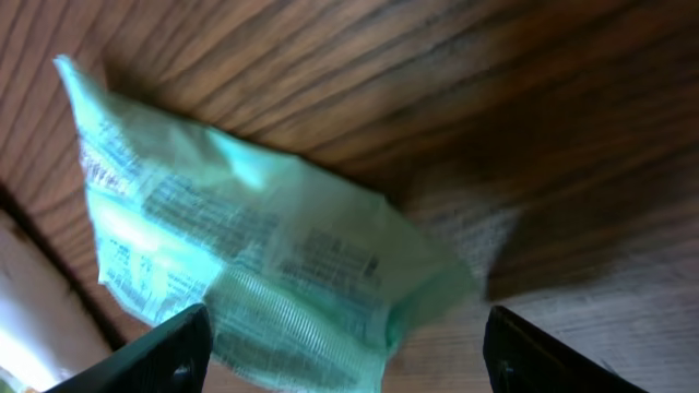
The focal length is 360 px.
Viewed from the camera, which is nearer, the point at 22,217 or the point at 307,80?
the point at 307,80

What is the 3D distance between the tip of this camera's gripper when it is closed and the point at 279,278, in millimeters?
26

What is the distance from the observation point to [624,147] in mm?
74

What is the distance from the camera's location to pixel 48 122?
0.464 feet

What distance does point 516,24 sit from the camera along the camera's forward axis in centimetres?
7.1

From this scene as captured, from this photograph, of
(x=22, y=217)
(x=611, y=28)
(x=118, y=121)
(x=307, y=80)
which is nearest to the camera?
(x=611, y=28)

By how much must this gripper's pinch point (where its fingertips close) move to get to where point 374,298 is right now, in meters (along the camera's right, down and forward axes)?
(0.008, -0.004, 0.011)

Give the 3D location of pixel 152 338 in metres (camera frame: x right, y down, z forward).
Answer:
(-0.040, 0.030, 0.073)

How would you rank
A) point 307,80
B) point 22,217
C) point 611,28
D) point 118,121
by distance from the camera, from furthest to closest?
point 22,217 → point 118,121 → point 307,80 → point 611,28

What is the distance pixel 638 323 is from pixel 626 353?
0.036 ft

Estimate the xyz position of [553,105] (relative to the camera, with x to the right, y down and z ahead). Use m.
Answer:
(0.044, -0.019, 0.075)

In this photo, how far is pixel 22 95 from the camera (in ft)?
0.457

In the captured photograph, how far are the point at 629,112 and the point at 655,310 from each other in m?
0.052

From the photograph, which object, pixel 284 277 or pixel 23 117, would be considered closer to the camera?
pixel 284 277

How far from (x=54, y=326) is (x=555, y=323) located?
226 mm

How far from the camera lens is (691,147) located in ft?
0.229

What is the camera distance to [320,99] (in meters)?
0.094

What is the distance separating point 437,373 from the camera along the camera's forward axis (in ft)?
0.411

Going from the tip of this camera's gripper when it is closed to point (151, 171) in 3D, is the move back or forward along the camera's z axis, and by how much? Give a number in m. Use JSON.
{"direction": "forward", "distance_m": 0.018}

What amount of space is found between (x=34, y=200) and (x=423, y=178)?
0.629ft

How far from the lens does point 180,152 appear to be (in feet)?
0.366

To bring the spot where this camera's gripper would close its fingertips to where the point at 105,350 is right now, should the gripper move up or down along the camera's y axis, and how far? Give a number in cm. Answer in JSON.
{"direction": "down", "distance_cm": 5.5}

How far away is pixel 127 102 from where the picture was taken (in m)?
0.117

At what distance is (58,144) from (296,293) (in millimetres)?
122

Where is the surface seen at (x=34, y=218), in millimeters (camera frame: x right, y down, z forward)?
(-162, 12, 182)

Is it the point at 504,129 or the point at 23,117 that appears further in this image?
the point at 23,117

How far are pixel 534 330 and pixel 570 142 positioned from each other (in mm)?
42
